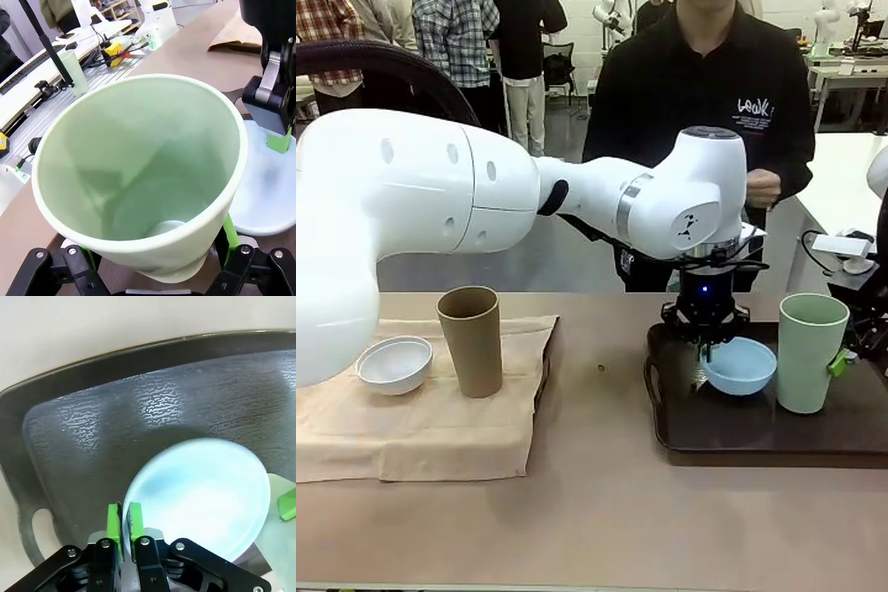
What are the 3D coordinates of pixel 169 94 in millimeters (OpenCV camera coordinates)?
(11, -28, 114)

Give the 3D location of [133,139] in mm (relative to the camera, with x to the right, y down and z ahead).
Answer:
(-9, -5, 135)

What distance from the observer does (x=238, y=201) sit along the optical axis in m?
0.183

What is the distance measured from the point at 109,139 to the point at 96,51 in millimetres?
873

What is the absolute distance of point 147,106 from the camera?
0.122 metres

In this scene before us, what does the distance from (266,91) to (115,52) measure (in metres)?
0.815

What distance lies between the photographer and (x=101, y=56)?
2.945 feet

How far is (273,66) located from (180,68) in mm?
336

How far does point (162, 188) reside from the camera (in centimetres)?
16.4

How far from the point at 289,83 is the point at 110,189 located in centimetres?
13.5

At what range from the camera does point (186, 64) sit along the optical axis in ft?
1.449

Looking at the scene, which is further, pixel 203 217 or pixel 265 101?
pixel 265 101

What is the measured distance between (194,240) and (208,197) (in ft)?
0.262

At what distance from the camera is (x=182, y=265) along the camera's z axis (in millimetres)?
98

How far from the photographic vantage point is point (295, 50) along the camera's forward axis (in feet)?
0.372

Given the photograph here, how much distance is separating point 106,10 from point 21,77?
7.482 feet

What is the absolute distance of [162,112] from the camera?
4.86 inches

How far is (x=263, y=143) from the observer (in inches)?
8.02

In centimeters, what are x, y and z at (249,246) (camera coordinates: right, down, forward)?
(4.9, 4.8, 9.4)

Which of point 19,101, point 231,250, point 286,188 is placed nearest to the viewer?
point 231,250

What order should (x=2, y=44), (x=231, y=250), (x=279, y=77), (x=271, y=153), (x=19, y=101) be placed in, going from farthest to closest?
(x=2, y=44)
(x=19, y=101)
(x=271, y=153)
(x=279, y=77)
(x=231, y=250)

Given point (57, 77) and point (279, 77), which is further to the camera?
point (57, 77)

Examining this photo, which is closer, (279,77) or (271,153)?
(279,77)
